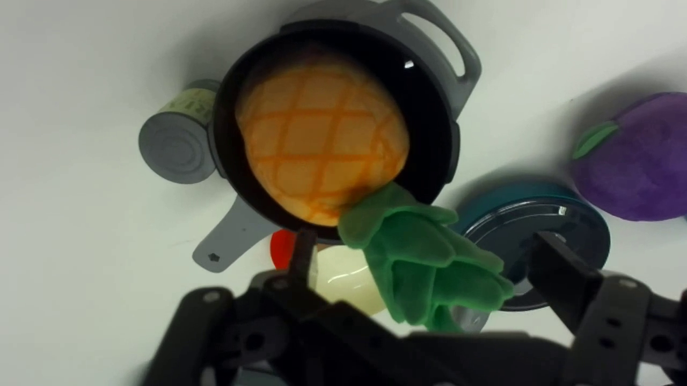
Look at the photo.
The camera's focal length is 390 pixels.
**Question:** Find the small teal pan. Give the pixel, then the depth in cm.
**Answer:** [503, 201], 27 cm

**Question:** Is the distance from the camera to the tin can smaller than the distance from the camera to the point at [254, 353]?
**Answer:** no

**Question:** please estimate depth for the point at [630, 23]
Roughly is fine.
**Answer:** 23 cm

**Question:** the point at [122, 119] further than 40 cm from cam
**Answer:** no

